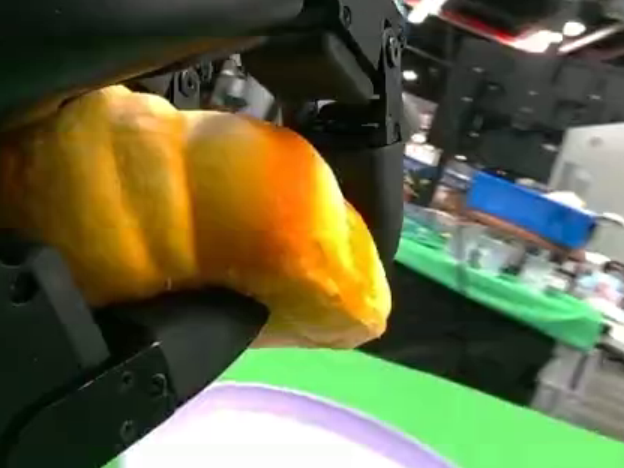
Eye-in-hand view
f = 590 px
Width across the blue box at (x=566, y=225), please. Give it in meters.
I'd put it at 0.074 meters.
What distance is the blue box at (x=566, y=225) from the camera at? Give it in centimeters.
That's 114.2 centimeters.
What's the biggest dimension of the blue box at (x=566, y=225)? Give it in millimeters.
I make the blue box at (x=566, y=225) about 238 millimeters.
